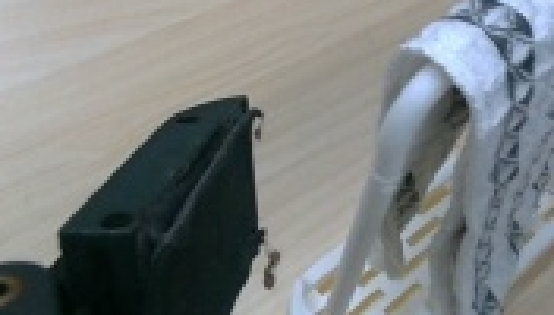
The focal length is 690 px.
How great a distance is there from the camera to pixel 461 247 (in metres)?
0.179

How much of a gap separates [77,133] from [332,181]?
0.420ft

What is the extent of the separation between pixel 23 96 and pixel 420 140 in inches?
10.87

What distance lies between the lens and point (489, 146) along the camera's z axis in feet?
0.497

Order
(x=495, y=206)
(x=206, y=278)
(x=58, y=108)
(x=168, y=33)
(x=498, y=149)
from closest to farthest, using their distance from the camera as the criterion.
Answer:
(x=206, y=278) < (x=498, y=149) < (x=495, y=206) < (x=58, y=108) < (x=168, y=33)

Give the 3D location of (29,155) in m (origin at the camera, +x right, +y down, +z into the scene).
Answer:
(-0.114, -0.002, 0.358)

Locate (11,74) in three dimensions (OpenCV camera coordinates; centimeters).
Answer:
(-13.4, -4.5, 38.7)

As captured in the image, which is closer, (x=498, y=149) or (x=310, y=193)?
(x=498, y=149)

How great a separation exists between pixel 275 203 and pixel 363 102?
80 mm

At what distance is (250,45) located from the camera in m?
0.404

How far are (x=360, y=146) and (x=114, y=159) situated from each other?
12.1 cm

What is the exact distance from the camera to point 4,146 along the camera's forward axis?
361 mm

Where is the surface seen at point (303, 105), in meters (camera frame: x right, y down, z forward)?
(0.016, -0.029, 0.382)

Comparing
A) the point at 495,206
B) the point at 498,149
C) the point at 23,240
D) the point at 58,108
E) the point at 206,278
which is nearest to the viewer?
the point at 206,278

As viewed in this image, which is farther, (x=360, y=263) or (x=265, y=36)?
(x=265, y=36)

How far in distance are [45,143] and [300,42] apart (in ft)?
0.475

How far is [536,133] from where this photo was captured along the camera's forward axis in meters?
0.180

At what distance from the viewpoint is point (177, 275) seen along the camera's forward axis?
74 millimetres

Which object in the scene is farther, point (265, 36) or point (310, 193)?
point (265, 36)

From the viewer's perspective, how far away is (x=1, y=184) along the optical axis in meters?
0.349

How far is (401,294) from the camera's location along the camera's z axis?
30.8 centimetres

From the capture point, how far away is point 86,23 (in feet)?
1.345

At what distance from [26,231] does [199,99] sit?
10.3cm
